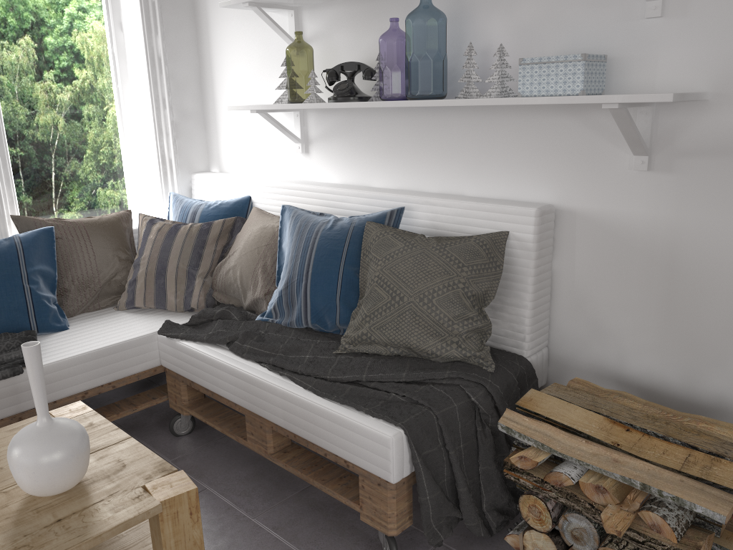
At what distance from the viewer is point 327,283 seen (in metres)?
2.19

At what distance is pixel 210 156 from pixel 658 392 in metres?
2.44

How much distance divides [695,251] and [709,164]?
0.79 feet

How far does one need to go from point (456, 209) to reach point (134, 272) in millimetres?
1400

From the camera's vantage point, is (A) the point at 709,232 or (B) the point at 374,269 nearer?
(A) the point at 709,232

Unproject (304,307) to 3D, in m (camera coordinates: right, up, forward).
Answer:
(-0.22, -0.11, 2.22)

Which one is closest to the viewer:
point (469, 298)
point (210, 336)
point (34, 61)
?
point (469, 298)

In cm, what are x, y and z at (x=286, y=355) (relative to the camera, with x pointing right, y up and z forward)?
(-26, -27, 210)

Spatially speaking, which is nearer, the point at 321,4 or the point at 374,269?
the point at 374,269

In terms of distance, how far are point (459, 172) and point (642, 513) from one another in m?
1.28

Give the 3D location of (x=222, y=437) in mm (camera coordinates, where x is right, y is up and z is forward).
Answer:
(-561, -637, 2482)

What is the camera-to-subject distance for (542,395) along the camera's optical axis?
178 centimetres

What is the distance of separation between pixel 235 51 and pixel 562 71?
5.91 feet

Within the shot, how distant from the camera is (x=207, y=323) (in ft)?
7.88

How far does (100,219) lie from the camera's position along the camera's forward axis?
2.81 m

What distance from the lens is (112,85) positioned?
322 centimetres

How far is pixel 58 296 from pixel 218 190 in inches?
36.3

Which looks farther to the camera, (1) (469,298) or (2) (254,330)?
(2) (254,330)

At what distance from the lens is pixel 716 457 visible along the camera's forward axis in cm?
149

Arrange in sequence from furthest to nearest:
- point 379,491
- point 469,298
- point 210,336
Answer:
point 210,336 → point 469,298 → point 379,491

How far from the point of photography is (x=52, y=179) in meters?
3.09

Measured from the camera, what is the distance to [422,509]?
1.69 m

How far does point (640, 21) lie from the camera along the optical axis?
175 cm
